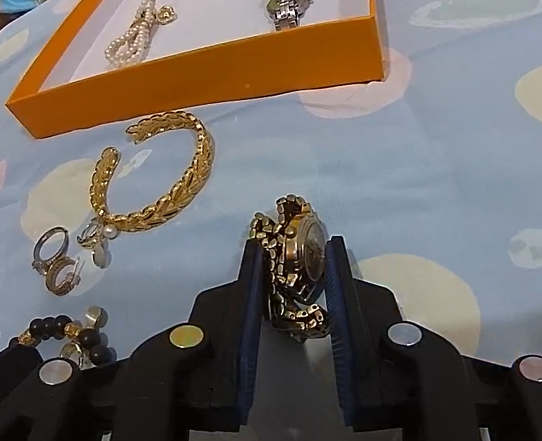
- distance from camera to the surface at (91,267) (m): 0.167
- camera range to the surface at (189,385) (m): 0.075
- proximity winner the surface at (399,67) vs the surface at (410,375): surface at (410,375)
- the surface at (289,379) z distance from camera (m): 0.119
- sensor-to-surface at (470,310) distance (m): 0.110
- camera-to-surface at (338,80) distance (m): 0.173
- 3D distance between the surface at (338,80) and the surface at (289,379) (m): 0.120
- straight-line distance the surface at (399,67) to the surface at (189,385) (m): 0.150
